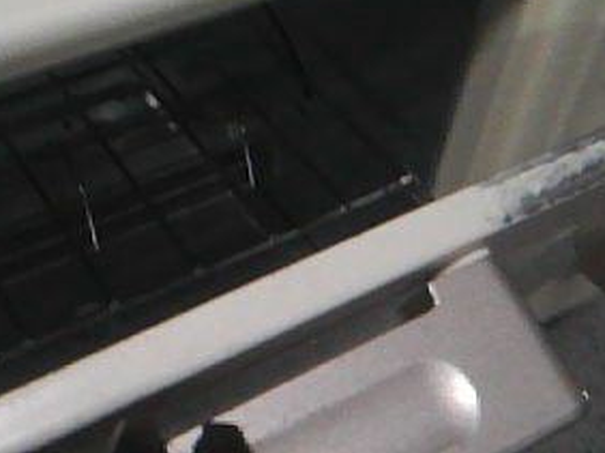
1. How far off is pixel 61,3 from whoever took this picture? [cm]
13.6
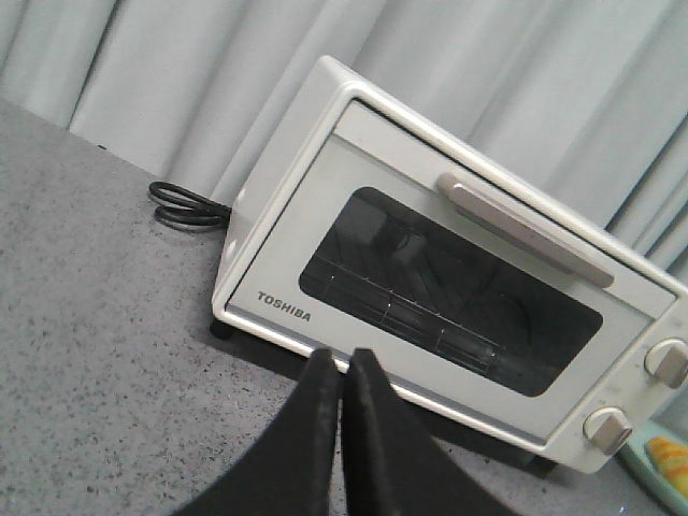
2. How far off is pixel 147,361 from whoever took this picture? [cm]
33.2
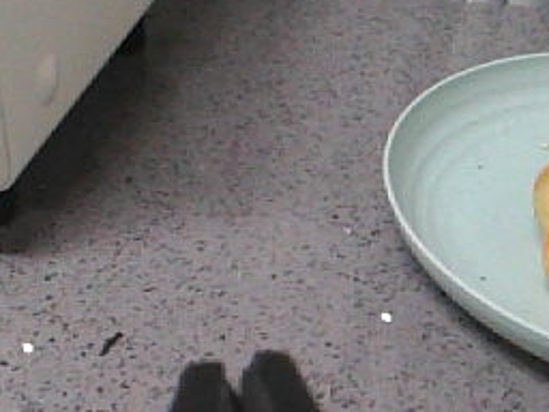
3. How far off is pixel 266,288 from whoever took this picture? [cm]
37.4
